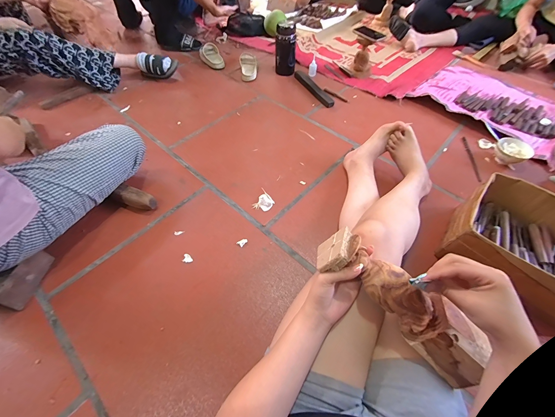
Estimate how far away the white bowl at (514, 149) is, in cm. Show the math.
Edge pixels: (494, 151), (534, 151)
True size ≈ 14.3 cm
Size in the image = 534 - 494 = 40 px
Focal length ≈ 250 px
Depth = focal length × true size / size in the image = 250 × 14.3 / 40 = 89.4 cm
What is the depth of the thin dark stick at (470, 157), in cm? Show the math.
Edge pixels: (462, 136), (481, 182)
True size ≈ 18.3 cm
Size in the image = √((481 - 462)² + (182 - 136)²) = 50 px
Depth = focal length × true size / size in the image = 250 × 18.3 / 50 = 91.5 cm
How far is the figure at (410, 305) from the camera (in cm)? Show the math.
Edge pixels: (327, 238), (483, 372)
True size ≈ 33.7 cm
Size in the image = √((483 - 327)² + (372 - 238)²) = 206 px
Depth = focal length × true size / size in the image = 250 × 33.7 / 206 = 40.9 cm
